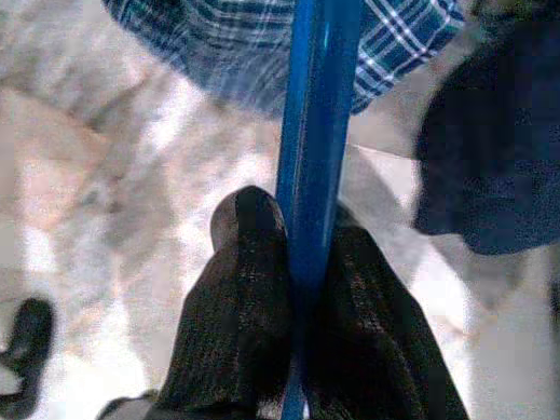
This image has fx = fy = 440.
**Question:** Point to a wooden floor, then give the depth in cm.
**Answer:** I can't spot any wooden floor.

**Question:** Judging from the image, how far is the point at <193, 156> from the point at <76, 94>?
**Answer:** approximately 25.4 cm

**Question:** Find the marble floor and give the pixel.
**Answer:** <51, 168>

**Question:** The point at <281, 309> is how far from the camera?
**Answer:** approximately 6.1 cm

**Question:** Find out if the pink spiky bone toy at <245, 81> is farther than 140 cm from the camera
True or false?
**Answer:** I'd need a view that shows the pink spiky bone toy, and this one doesn't.

